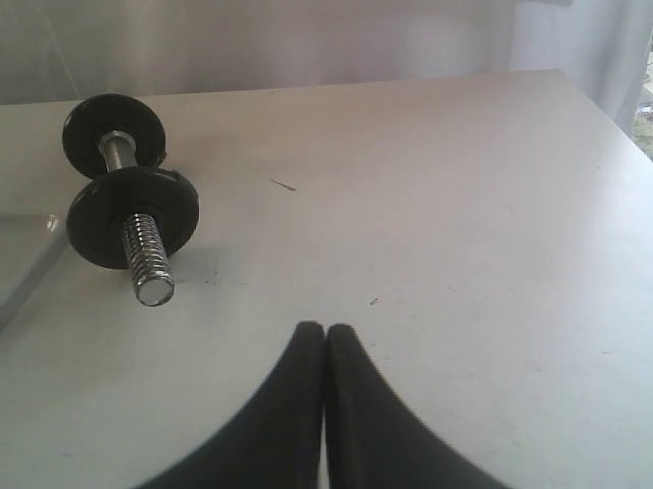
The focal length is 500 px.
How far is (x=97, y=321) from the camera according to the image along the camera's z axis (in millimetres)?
359

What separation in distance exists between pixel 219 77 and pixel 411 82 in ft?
0.935

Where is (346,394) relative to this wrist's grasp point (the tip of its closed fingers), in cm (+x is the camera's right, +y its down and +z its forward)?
(0.4, -0.3, -3.6)

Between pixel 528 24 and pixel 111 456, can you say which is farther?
pixel 528 24

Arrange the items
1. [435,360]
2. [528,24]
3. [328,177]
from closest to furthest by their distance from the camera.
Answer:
[435,360] → [328,177] → [528,24]

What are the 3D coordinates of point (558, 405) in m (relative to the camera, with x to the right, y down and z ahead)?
(0.123, 0.097, 0.268)

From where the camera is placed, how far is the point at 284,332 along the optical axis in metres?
0.329

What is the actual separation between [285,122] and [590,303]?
400mm

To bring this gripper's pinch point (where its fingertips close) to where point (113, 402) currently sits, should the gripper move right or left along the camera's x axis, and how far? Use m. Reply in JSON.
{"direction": "left", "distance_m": 0.124}

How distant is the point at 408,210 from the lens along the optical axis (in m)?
0.430

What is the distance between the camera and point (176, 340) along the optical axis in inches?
13.18

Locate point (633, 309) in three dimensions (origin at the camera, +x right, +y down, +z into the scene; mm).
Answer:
(192, 54, 317)

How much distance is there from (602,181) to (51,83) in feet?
2.429

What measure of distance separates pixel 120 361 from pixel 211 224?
0.493ft

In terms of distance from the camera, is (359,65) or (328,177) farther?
(359,65)

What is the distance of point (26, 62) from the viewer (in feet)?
2.417

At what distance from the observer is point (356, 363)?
96 mm

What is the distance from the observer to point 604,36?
0.728m

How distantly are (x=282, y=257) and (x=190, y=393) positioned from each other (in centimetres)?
12.9

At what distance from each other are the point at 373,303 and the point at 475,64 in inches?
21.09

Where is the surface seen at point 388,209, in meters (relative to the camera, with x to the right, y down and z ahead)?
(0.054, -0.011, 0.434)

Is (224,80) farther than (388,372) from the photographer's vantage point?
Yes

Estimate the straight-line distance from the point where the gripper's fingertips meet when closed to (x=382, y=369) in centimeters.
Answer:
18.9

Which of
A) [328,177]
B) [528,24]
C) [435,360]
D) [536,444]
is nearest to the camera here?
[536,444]

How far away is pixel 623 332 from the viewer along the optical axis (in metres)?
0.303

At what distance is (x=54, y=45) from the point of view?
28.52 inches

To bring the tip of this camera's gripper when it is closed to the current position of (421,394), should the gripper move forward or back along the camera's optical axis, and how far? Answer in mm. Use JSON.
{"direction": "forward", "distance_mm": 162}
